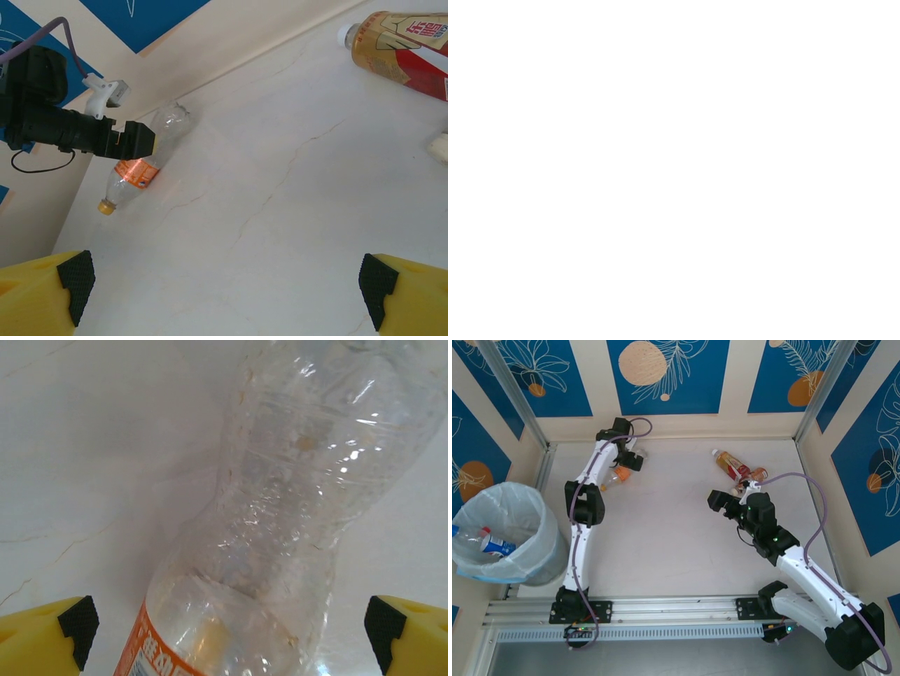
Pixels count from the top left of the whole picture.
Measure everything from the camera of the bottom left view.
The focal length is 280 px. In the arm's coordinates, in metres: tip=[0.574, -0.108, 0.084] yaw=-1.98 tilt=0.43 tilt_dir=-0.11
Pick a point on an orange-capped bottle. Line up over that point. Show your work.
Orange-capped bottle: pixel (280, 516)
Going straight down, the gripper lands at: (241, 572)
Offset right in the image ≈ 0.019 m
Offset up in the image ≈ 0.028 m
Image right, in the arm's axes = (cos(yaw), sin(yaw)) = (cos(-1.98), sin(-1.98)) = (-0.398, -0.917)
Image up, in the arm's axes = (-sin(yaw), cos(yaw)) = (0.917, -0.398)
Move = offset right × image right + offset up × image up = 0.019 × (-0.398, -0.917) + 0.028 × (0.917, -0.398) = (0.018, -0.029) m
Target = tip + move = (0.574, -0.108) + (0.018, -0.029) = (0.592, -0.137) m
Length of the move = √(0.018² + (-0.029)²) = 0.034 m
Lined up to begin with (within 0.02 m)? 0.034 ≥ 0.02, so no
